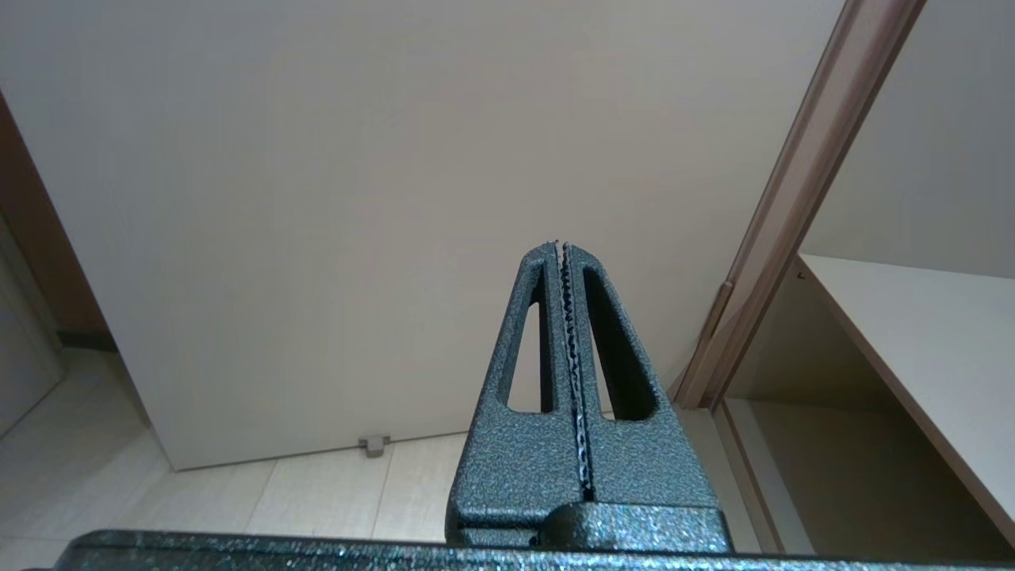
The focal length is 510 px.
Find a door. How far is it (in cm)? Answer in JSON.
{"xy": [358, 197], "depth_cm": 62.3}
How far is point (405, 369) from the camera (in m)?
0.81
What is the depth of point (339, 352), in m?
0.76
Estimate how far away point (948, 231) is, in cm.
72.2
